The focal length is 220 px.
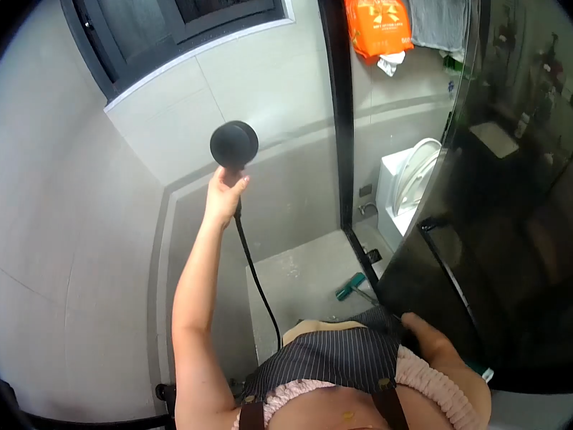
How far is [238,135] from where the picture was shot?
14.20 inches

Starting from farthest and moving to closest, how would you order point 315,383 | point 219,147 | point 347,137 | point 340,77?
point 347,137 > point 340,77 > point 219,147 > point 315,383

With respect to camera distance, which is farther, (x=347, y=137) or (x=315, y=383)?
(x=347, y=137)

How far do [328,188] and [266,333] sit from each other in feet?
3.399

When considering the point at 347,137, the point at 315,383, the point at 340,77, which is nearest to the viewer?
the point at 315,383

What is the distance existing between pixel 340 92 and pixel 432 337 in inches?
34.06

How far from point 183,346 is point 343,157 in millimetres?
1009

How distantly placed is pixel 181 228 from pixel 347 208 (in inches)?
39.25

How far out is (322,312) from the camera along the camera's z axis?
1410 millimetres

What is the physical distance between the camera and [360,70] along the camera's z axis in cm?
68.3

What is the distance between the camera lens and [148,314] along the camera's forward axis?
57.1cm

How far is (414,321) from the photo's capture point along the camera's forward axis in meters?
0.541

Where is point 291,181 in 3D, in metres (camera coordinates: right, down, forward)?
(0.022, -0.167, 1.106)

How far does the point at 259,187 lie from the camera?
1.081 m

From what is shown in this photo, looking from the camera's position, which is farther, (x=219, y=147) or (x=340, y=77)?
(x=340, y=77)

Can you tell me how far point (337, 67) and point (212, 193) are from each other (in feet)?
2.092

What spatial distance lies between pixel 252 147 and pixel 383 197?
1.074 m

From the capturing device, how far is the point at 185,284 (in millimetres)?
359

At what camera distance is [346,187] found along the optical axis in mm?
1226

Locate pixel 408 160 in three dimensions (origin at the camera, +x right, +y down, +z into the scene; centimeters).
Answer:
(58.1, -26.7, 92.5)

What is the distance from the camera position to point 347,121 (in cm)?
84.3

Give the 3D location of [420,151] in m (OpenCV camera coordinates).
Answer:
(0.631, -0.309, 0.875)
